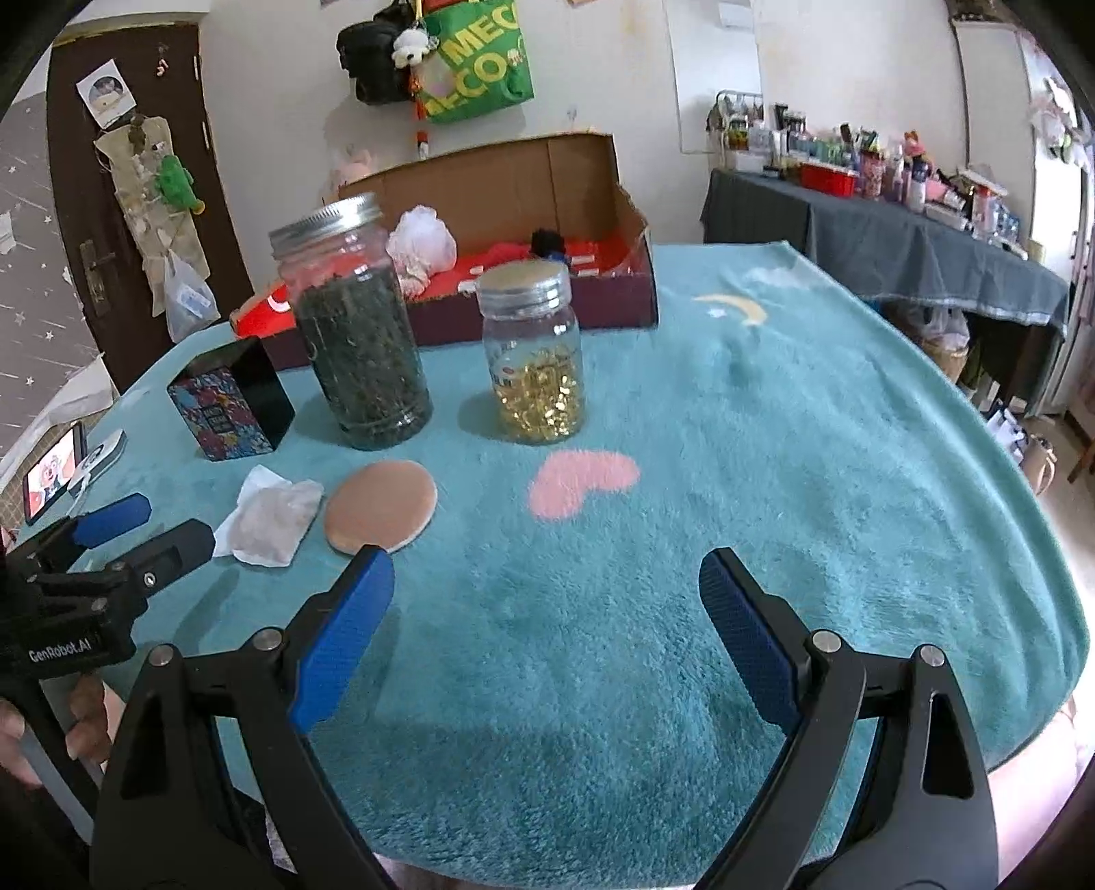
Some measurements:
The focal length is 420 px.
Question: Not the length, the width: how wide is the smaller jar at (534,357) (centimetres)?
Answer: 4.3 cm

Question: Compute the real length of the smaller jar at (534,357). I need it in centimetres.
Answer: 8.6 cm

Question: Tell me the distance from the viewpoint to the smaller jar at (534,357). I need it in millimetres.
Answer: 177 mm

